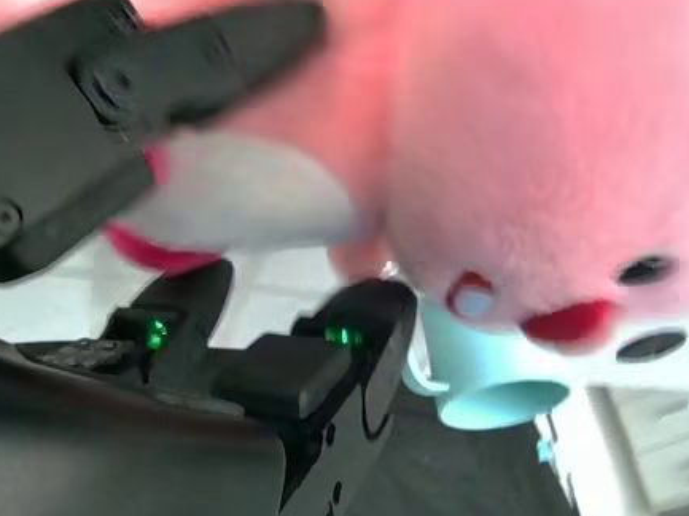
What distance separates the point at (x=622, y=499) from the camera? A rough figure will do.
Somewhere near 1.8 metres.
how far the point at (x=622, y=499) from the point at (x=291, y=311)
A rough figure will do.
It comes to 1.8 metres.
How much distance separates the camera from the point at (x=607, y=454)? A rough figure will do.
The camera is 1.9 metres from the point at (x=607, y=454).
